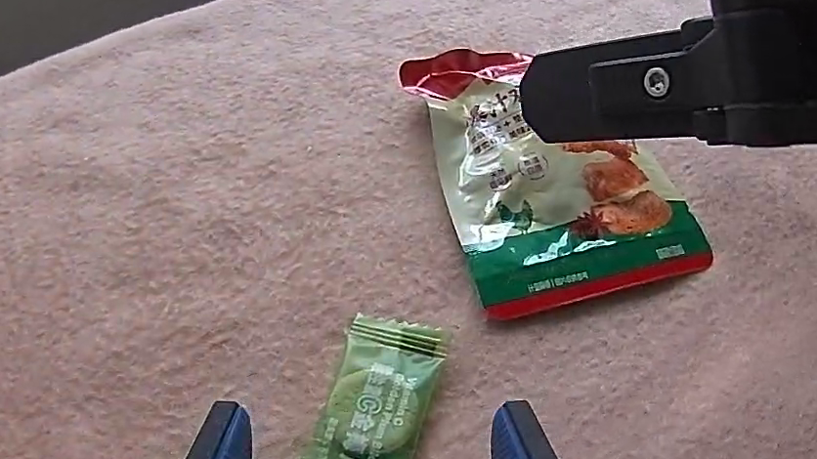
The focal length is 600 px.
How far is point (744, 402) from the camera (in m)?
0.13
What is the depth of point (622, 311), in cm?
14.9
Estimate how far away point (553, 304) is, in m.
0.15
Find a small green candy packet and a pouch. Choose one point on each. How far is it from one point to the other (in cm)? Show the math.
Small green candy packet: at (371, 420), depth ≈ 13.2 cm
Pouch: at (555, 188), depth ≈ 16.3 cm
Difference in the image plane ≈ 7.6 cm
Depth difference = 16.3 - 13.2 = 3.1 cm
Straight-line distance = √(difference in the image plane² + depth difference²) = √(7.6² + 3.1²) = 8.2 cm
